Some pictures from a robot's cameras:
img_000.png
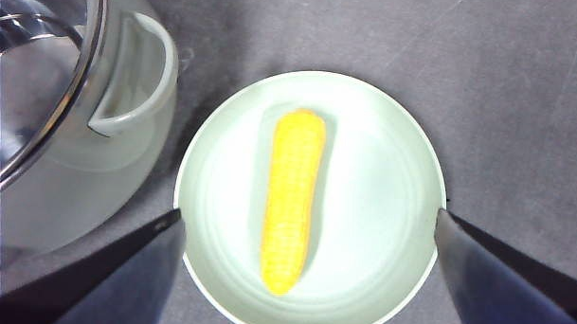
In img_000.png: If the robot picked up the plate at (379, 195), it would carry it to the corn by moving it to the left in the frame.
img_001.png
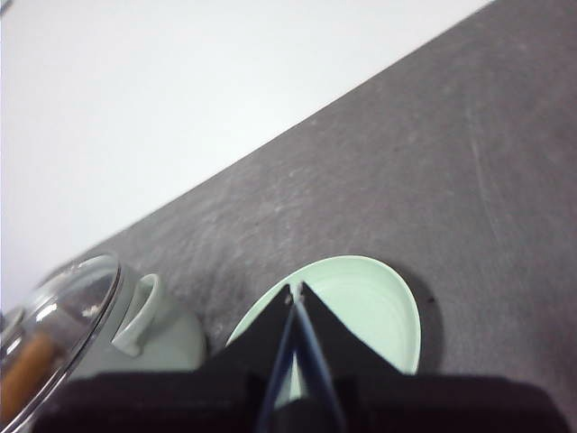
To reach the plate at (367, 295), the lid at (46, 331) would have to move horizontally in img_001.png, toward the right.
